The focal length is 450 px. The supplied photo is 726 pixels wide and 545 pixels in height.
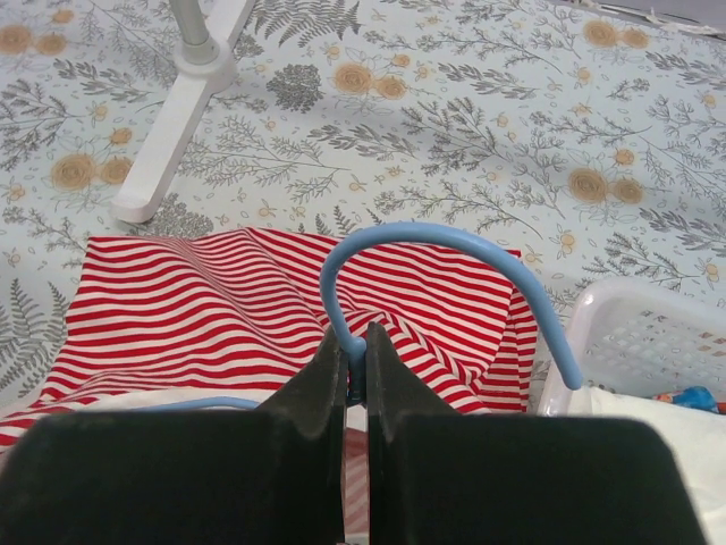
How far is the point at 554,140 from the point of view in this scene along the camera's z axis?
455 millimetres

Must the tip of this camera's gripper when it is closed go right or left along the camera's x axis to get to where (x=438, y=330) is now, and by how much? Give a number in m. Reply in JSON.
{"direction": "right", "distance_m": 0.061}

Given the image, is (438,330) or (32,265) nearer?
(438,330)

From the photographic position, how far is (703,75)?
1.612ft

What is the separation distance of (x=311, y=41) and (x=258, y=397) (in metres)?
0.380

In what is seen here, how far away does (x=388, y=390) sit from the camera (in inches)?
3.51

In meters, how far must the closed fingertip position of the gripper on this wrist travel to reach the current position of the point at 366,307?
0.204

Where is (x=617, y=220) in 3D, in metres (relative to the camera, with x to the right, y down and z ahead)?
(0.246, -0.055, 0.428)

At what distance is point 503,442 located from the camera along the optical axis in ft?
0.106

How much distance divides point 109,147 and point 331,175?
21.8cm

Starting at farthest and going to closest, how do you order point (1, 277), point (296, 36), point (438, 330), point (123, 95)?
1. point (296, 36)
2. point (123, 95)
3. point (1, 277)
4. point (438, 330)

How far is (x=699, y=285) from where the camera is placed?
411mm

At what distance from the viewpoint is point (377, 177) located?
43.1cm

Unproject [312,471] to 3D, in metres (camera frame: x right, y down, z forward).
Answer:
(-0.006, 0.022, 0.049)

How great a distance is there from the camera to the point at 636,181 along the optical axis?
0.444m

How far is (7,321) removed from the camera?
371 mm

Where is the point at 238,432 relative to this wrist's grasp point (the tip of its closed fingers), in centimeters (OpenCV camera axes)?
(-0.8, -0.8, -11.6)

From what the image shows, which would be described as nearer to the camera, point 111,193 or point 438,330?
point 438,330

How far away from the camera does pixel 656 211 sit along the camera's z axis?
43.3 cm

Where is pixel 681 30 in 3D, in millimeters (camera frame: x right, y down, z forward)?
(371, -289, 516)

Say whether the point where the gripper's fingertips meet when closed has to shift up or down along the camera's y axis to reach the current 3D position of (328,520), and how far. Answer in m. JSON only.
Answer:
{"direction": "down", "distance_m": 0.018}

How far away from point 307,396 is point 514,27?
21.54 inches

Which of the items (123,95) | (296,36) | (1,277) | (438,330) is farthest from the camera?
(296,36)

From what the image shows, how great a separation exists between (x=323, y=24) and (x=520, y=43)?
220 mm

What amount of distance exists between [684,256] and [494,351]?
228 mm

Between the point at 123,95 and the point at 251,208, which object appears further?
the point at 123,95

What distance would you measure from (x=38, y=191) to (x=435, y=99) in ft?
1.299
